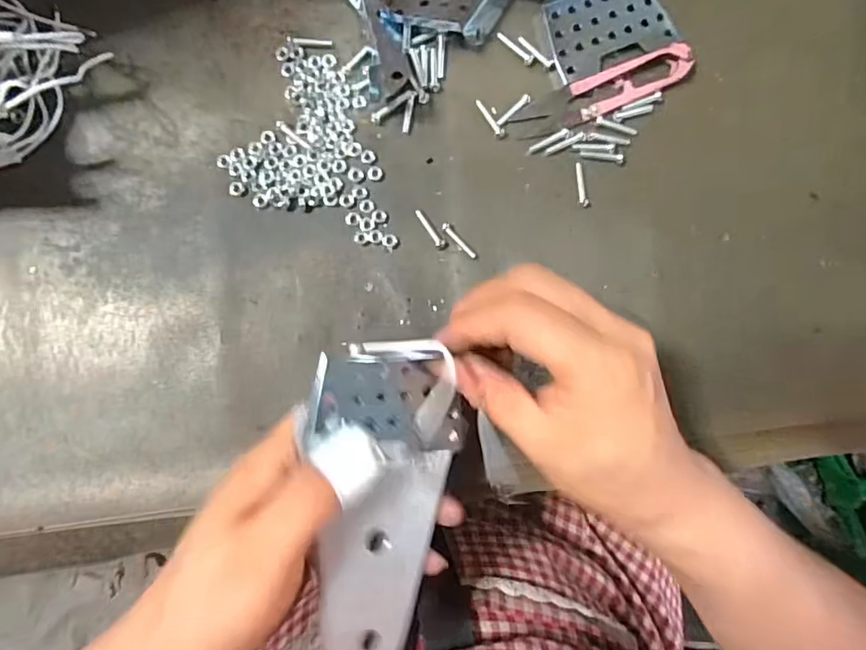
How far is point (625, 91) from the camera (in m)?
0.288
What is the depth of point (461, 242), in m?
0.278
